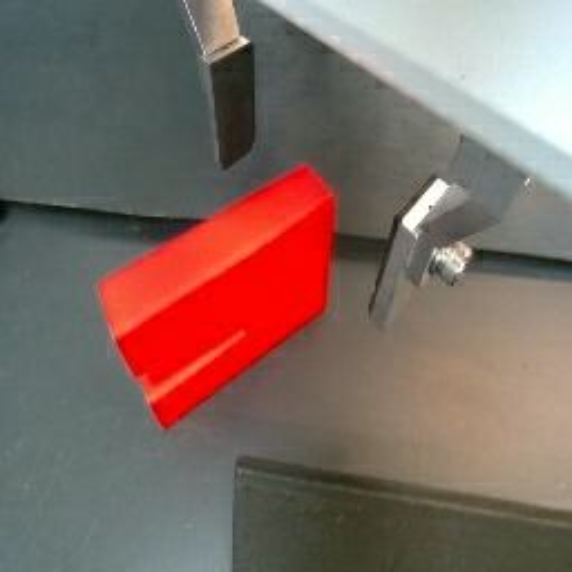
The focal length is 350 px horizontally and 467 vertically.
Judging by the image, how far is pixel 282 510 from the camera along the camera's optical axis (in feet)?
0.415

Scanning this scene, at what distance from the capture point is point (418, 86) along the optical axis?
66 millimetres

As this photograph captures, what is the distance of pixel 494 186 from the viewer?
0.088 metres

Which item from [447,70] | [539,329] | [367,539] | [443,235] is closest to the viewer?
[447,70]

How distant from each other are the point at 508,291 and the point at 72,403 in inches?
9.82

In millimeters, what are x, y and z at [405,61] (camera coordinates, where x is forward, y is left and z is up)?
(65, -24, 32)

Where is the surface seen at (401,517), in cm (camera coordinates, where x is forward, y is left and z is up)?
(12.1, -4.2, -6.0)

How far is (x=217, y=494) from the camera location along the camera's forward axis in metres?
0.158

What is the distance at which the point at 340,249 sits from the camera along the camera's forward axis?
8.92 inches

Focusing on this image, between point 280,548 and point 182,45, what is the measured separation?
219 mm

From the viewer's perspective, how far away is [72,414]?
178mm

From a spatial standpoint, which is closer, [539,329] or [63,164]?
[539,329]

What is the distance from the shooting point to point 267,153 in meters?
0.220

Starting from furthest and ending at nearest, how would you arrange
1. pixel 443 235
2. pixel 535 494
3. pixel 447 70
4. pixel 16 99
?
pixel 16 99
pixel 535 494
pixel 443 235
pixel 447 70

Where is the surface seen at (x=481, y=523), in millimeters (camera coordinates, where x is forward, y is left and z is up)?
(118, -69, -60)

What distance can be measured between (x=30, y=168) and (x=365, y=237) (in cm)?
23.1

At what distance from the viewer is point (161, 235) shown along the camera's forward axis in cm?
23.7

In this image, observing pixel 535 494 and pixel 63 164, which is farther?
pixel 63 164

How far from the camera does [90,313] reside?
208 millimetres

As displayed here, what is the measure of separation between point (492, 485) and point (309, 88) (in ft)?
0.612

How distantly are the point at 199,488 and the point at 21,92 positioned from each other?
9.14 inches

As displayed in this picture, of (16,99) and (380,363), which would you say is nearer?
(380,363)

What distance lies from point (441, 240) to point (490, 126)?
0.152 ft
